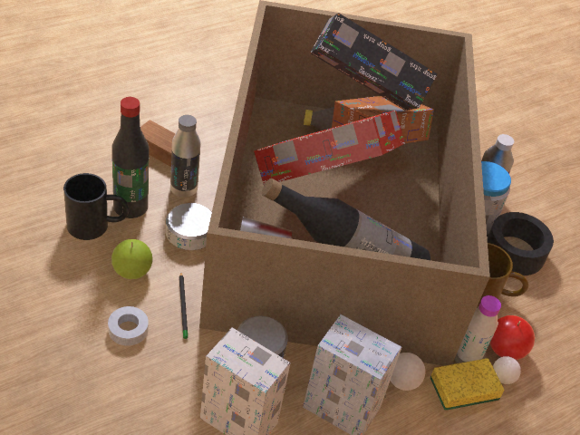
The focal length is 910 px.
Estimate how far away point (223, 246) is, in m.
1.278
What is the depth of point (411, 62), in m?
1.545
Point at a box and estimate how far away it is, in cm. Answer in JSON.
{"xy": [373, 62], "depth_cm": 153.1}
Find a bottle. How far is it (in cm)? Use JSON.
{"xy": [130, 161], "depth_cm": 146.6}
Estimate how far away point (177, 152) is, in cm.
154.1
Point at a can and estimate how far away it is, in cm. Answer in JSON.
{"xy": [188, 226], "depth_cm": 151.7}
